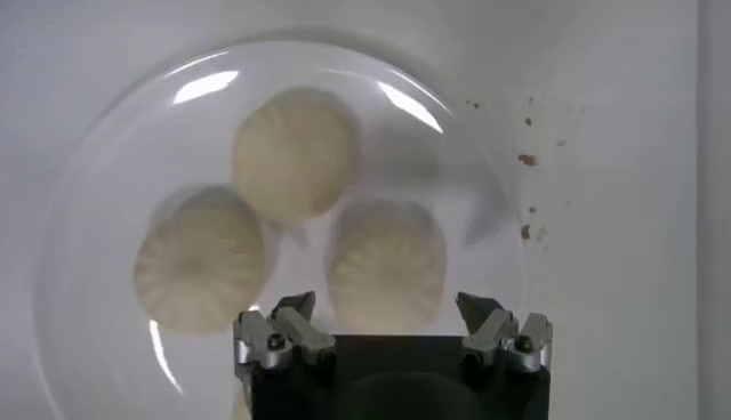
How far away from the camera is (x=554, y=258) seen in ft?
0.908

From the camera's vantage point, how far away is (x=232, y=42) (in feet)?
0.831

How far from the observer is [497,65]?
0.273 m

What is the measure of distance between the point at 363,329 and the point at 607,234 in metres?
0.196

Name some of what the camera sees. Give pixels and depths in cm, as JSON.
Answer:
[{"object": "plate", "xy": [104, 172], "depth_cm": 22.9}]

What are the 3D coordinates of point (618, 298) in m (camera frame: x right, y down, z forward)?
(0.189, 0.066, 0.282)

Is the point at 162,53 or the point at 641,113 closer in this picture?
the point at 162,53

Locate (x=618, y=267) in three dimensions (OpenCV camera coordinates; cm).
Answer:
(18.9, 4.3, 28.3)

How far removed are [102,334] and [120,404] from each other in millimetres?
46

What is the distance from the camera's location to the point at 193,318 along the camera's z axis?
9.63 inches

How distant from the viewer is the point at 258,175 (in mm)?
249

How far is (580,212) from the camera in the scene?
0.917 ft

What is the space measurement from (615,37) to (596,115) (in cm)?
6.2

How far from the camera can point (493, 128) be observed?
27.3 cm

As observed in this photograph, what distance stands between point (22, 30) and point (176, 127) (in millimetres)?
120

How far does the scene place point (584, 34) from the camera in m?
0.280

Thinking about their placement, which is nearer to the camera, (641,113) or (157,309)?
(157,309)
